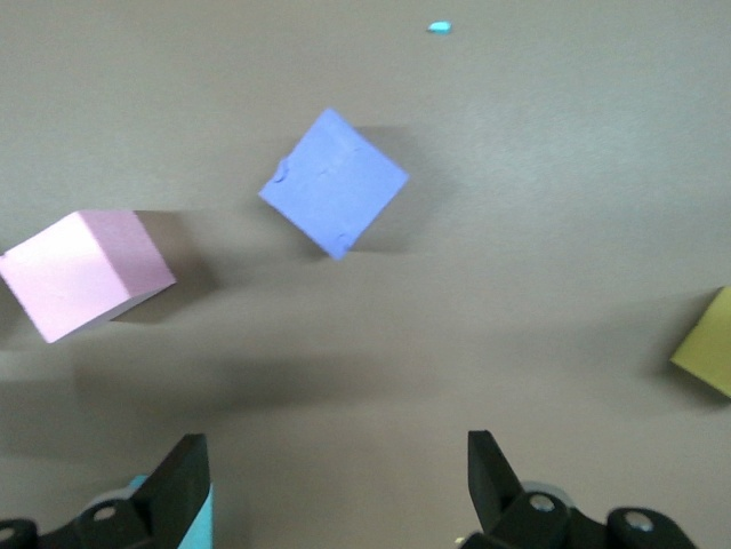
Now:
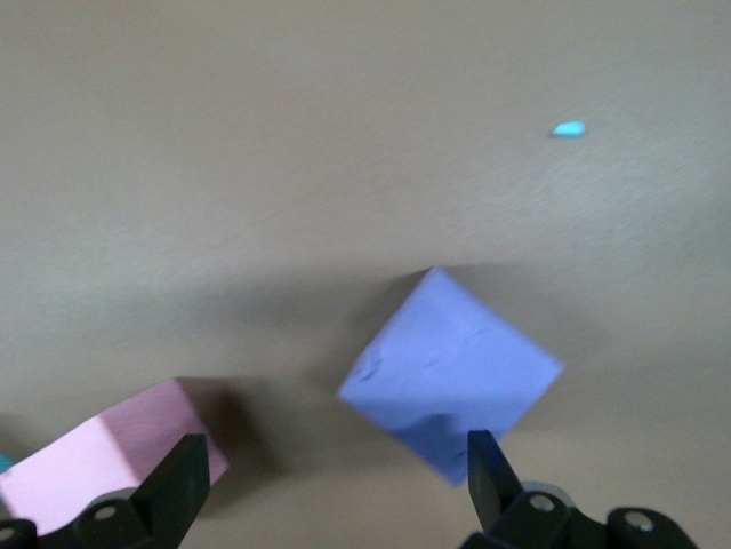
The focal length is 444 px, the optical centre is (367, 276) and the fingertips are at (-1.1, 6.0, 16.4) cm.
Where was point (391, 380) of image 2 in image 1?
[295, 183]
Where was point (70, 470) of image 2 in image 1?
[56, 253]
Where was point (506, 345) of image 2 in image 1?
[373, 159]
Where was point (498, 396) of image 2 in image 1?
[367, 194]
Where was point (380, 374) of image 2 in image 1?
[288, 179]
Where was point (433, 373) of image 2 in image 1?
[324, 178]
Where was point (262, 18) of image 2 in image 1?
out of view
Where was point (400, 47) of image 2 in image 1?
out of view
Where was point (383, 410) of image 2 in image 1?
[289, 204]
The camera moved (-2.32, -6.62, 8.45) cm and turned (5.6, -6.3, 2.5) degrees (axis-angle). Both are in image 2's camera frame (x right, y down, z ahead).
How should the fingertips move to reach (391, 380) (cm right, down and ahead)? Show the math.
Same point in image 1: (295, 183)
Lens distortion: small
With the camera's turn undone = (295, 183) rotated by (-5.6, 6.3, -2.5) degrees = (342, 230)
Shift in y = 230 - 380 = -150 px
Pixels from centre = 230 - 276 = -46 px
Depth = (focal length · move down - pixels from centre · move ahead) / shift = (444 · (-6.62) - (-46) · 8.45) / (-150) = (-2939.28 - (-388.7)) / (-150) = -2550.58 / (-150) = 17.0 cm
Right of the camera = (x - centre x) · depth / focal length = (391 - 367) · 17.0 / 444 = 0.9 cm
Down from the camera = (y - centre y) · depth / focal length = (380 - 276) · 17.0 / 444 = 4.0 cm
Offset = (right, down, depth) - fingertips = (0.9, 4.0, 17.0) - (-1.1, 6.0, 16.4) = (2.0, -2.0, 0.6) cm
Would closing now pinch that exact spot? no
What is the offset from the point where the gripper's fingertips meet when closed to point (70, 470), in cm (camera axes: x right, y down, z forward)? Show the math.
Same point in image 1: (56, 253)
Lens distortion: small
With the camera's turn undone = (56, 253) rotated by (-5.6, 6.3, -2.5) degrees = (124, 308)
Shift in y = 308 - 470 = -162 px
Pixels from centre = 308 - 276 = 32 px
Depth = (focal length · move down - pixels from centre · move ahead) / shift = (444 · (-6.62) - 32 · 8.45) / (-162) = (-2939.28 - 270.4) / (-162) = -3209.68 / (-162) = 19.8 cm
Right of the camera ≈ -13.5 cm
Down from the camera ≈ 8.8 cm
Offset = (right, down, depth) - fingertips = (-13.5, 8.8, 19.8) - (-1.1, 6.0, 16.4) = (-12.4, 2.8, 3.4) cm
Would closing now pinch that exact spot? no
